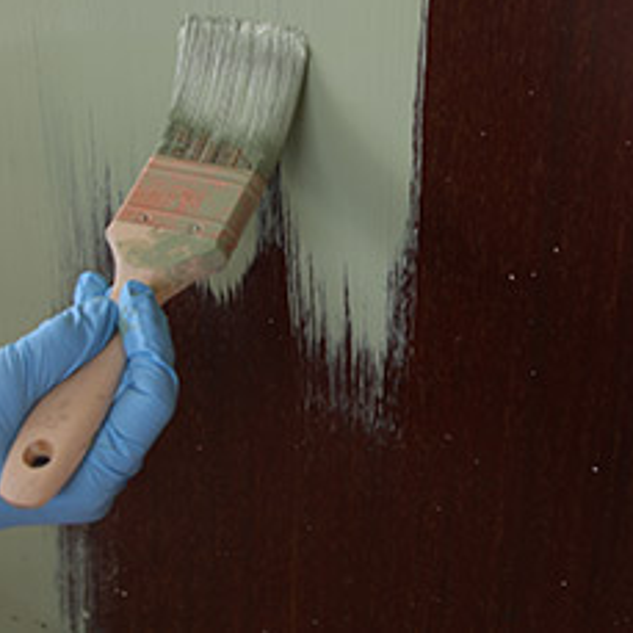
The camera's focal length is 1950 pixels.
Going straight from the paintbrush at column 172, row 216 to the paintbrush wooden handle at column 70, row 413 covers 3.6 in.
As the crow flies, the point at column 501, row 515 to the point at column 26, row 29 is 11.8 in.
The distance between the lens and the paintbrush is 31.7 in.
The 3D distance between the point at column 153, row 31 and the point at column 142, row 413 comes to 6.5 in.
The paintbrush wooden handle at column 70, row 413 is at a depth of 31.4 in.
